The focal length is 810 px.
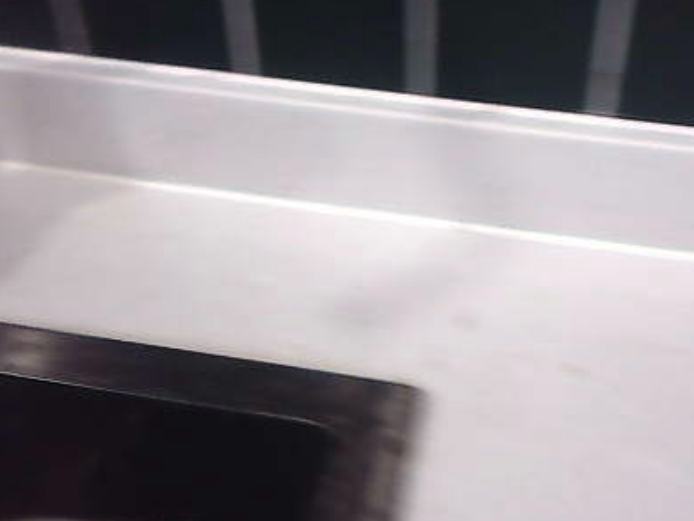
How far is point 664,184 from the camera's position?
1.087 ft

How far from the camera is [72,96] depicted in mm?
380

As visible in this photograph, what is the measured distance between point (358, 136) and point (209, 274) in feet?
0.287

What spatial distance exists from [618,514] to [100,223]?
0.257 meters

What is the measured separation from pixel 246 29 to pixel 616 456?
9.04 inches

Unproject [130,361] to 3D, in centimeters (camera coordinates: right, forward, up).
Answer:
(-7.6, 29.6, -3.6)

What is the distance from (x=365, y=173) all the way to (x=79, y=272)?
0.128 meters

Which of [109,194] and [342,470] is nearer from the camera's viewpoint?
[342,470]

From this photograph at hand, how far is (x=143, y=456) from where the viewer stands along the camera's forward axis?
0.903ft

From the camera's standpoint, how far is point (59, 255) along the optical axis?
0.361 metres

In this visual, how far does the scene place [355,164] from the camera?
363mm

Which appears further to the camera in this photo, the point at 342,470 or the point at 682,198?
the point at 682,198

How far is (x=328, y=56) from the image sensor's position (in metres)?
0.352

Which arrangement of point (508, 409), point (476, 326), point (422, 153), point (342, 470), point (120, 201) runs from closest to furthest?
point (342, 470), point (508, 409), point (476, 326), point (422, 153), point (120, 201)

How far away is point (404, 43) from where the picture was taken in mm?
339

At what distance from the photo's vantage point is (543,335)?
0.315 meters

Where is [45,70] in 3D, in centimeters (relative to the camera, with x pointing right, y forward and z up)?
(-13.4, 38.0, 8.5)

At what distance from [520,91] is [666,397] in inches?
5.50

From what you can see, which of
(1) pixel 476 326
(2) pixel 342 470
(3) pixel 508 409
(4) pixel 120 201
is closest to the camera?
(2) pixel 342 470

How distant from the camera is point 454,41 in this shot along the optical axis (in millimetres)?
333

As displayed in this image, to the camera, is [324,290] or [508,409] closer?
[508,409]

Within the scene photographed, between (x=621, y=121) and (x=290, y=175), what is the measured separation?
0.149m

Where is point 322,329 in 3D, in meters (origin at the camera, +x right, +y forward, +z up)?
(-0.009, 0.319, -0.027)
